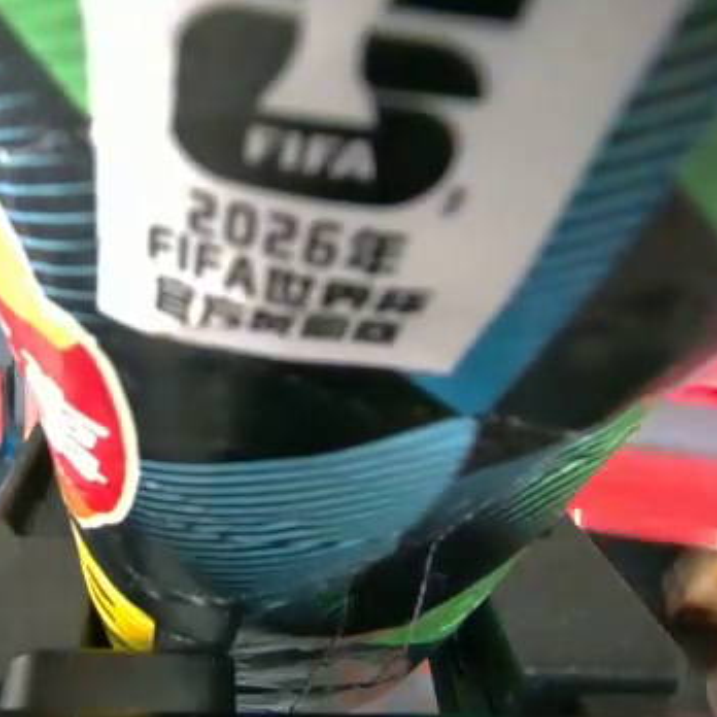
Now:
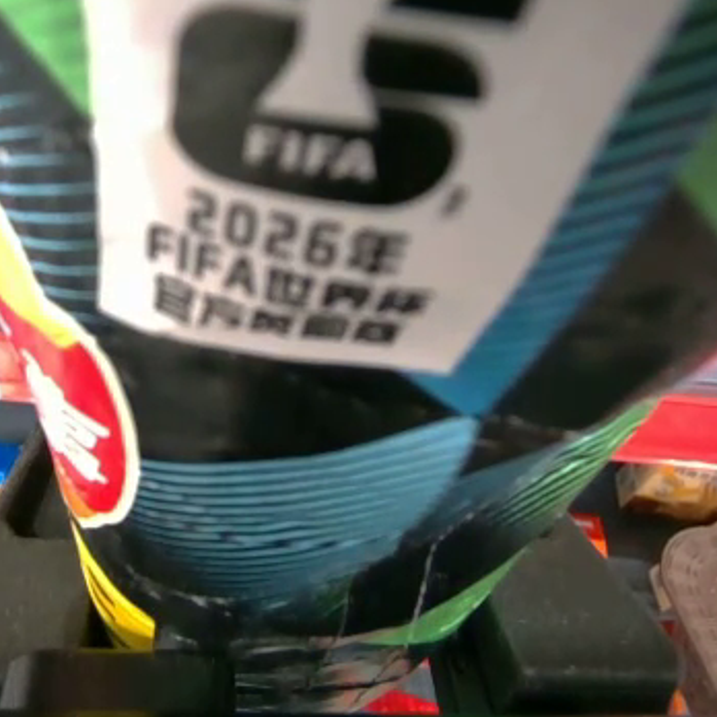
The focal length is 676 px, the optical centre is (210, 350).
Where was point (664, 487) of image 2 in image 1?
[716, 592]
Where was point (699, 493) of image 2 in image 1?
out of view
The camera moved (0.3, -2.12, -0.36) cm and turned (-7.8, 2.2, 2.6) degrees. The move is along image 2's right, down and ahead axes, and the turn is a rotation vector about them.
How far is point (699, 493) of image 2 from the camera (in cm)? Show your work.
Same point in image 1: out of view, so can't triangulate
Depth by eye ~ 64.6 cm
